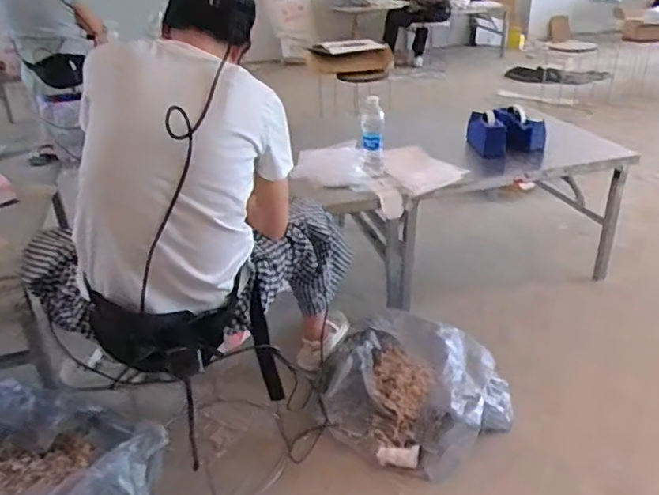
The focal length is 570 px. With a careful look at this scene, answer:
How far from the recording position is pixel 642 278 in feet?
6.486

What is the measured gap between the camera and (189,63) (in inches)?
36.75

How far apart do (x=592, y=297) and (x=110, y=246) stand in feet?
4.884

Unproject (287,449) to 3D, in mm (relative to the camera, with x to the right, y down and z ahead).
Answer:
(-102, 489, 1384)

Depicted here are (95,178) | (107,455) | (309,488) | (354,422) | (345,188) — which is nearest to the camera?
(95,178)

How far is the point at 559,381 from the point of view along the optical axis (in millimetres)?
1497

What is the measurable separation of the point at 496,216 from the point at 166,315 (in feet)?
5.316

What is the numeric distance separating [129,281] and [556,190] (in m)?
1.611

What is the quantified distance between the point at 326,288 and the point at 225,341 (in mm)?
482

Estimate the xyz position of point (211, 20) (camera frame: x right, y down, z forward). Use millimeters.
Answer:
(-213, -410, 1032)

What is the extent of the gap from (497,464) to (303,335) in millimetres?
577

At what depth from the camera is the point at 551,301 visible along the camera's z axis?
69.83 inches

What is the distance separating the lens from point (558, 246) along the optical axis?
90.24 inches

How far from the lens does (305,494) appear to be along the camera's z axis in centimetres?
124.8

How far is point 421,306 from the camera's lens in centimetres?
174.3

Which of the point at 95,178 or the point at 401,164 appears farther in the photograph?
the point at 401,164

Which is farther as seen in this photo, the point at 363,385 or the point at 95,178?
the point at 363,385

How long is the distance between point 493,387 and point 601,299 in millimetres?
637

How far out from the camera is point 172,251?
0.922m

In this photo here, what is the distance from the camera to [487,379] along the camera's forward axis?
4.572 ft

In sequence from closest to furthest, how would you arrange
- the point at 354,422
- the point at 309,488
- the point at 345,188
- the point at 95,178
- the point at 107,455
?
the point at 95,178 → the point at 107,455 → the point at 309,488 → the point at 354,422 → the point at 345,188

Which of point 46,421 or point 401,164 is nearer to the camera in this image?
point 46,421

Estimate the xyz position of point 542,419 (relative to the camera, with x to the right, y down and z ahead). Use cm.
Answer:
(51.6, 41.7, 138.6)
